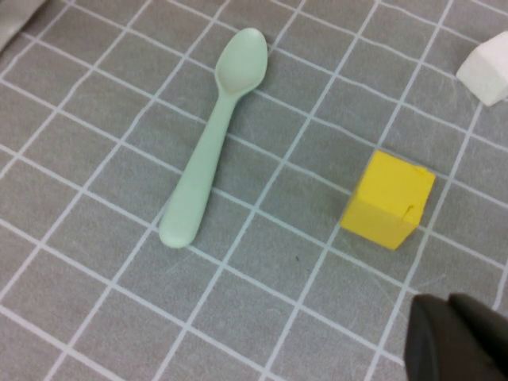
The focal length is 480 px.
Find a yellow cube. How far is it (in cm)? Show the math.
Position in the image: (389, 198)
Opposite edges: (371, 239), (406, 163)
Span in pixels = sqrt((406 - 371)^2 + (239 - 163)^2) = 84 px
Actual span: about 4.8 cm
Distance from the camera = focal length * actual span / span in pixels = 480 * 4.8 / 84 = 27.4 cm
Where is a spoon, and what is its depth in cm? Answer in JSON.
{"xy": [240, 69], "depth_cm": 32.7}
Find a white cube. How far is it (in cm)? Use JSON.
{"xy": [484, 71], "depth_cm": 31.7}
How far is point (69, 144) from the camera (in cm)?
30.2
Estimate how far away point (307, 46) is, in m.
0.34
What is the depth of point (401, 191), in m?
0.26
